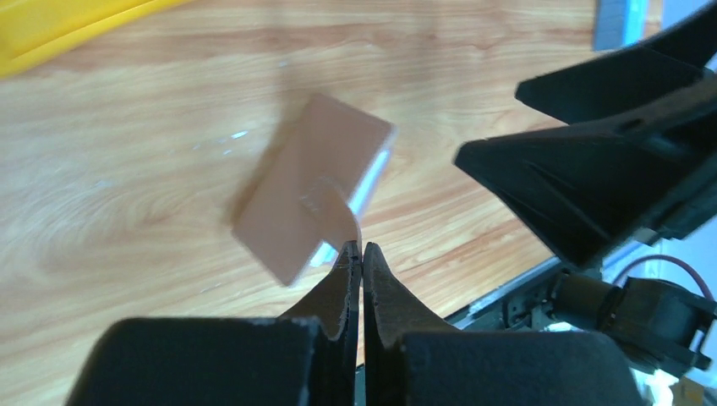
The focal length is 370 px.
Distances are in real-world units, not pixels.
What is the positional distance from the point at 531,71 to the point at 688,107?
0.946 ft

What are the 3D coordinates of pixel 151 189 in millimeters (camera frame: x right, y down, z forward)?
(-125, -10, 212)

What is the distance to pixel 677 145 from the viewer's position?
120mm

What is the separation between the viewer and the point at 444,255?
0.350 m

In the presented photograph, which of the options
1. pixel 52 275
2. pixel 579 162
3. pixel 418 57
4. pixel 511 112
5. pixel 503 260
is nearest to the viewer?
pixel 579 162

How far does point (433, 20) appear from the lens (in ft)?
0.963

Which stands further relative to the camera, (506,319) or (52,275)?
(506,319)

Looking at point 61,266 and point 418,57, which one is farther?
point 418,57

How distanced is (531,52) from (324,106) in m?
0.244

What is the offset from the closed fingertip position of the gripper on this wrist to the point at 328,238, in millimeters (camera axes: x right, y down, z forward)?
(-18, 0, 46)

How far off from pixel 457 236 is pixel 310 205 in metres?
0.186

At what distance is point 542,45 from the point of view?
0.369 m

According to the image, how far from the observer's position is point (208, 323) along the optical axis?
3.3 centimetres

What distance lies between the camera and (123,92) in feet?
0.645

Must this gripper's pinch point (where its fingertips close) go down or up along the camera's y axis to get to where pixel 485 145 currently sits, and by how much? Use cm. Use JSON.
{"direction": "up", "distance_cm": 4.6}

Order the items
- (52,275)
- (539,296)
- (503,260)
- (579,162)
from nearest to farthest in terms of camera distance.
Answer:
(579,162), (52,275), (503,260), (539,296)

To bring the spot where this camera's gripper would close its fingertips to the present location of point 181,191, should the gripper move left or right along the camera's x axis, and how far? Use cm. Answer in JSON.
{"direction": "left", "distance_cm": 11.0}

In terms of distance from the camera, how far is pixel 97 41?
18.7cm

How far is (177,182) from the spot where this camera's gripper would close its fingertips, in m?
0.135

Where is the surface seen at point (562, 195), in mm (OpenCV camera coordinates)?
(85, -5, 156)

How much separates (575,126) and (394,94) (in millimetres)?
165

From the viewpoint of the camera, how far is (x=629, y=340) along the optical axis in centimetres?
34.6

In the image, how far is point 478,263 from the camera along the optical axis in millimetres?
379

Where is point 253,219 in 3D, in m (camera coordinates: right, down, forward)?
(-0.071, 0.008, 0.233)

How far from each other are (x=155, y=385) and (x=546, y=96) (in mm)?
253

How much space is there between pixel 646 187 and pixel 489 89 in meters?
0.233

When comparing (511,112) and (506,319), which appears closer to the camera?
(511,112)
